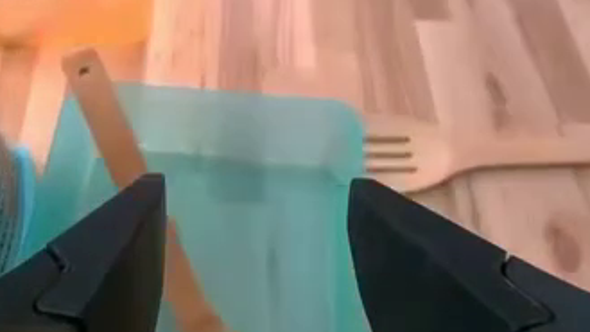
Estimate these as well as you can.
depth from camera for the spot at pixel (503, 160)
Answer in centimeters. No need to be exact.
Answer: The camera is 44 centimeters from the spot at pixel (503, 160).
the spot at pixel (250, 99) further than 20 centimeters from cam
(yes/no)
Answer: yes
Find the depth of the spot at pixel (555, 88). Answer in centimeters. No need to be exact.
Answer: It's roughly 49 centimeters from the lens.
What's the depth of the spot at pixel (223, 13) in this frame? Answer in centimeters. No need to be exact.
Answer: 49 centimeters, roughly.
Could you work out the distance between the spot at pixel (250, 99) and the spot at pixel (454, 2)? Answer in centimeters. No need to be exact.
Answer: Looks like 21 centimeters.
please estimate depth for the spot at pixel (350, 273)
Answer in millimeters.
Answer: The camera is 388 millimeters from the spot at pixel (350, 273).
